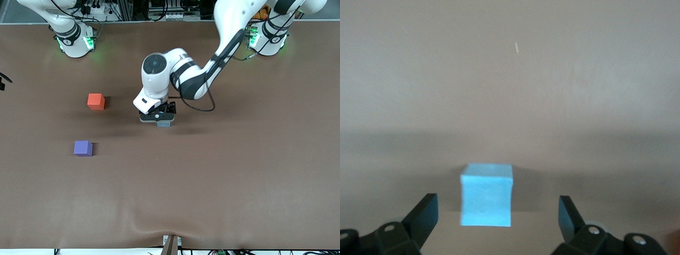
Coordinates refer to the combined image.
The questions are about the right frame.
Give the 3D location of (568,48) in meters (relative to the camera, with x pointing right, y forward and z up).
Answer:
(0.077, 0.278, 0.110)

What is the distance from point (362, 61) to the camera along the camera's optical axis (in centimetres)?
27.3

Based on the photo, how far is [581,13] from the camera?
273mm

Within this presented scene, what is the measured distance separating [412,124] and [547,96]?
19.1cm

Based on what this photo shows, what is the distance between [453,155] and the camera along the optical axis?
285 millimetres

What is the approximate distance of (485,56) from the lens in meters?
0.28

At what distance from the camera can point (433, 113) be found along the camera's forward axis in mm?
282

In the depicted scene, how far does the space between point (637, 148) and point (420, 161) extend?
0.992 feet

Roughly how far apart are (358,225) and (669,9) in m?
0.51

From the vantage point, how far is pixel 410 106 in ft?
0.92

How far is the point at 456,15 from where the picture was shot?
271 millimetres

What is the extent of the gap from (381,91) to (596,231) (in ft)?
0.98

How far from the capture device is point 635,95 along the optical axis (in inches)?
10.99

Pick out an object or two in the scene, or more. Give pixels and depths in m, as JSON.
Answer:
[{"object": "blue block", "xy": [486, 194], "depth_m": 0.238}]

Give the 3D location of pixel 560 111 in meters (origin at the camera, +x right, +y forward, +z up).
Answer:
(0.068, 0.285, 0.025)
